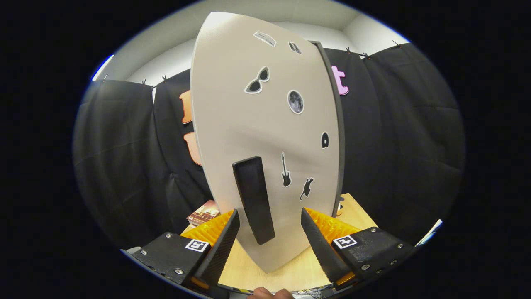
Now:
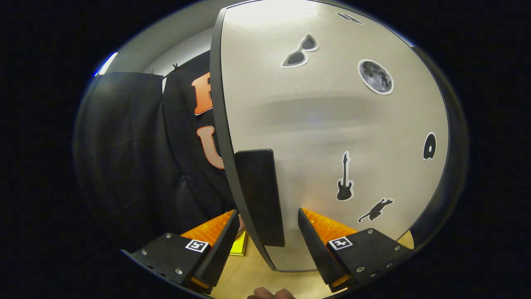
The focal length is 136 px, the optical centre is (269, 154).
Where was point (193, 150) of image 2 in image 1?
[180, 152]
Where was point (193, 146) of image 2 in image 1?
[181, 149]
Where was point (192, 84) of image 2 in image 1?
[180, 97]
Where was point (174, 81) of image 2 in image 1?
[163, 91]
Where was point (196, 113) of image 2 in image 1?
[183, 121]
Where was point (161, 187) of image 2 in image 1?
[154, 184]
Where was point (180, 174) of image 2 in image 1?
[169, 172]
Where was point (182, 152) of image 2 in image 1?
[171, 154]
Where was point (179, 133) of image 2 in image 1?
[168, 138]
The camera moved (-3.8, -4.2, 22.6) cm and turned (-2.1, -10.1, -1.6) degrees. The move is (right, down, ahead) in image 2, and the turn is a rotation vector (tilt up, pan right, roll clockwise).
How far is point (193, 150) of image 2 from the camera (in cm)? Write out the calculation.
In image 1: (180, 152)
Lens distortion: too large to triangulate
Estimated depth ~ 75.2 cm
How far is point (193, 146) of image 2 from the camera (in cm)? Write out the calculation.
In image 1: (181, 149)
Lens distortion: too large to triangulate
Estimated depth ~ 74.3 cm
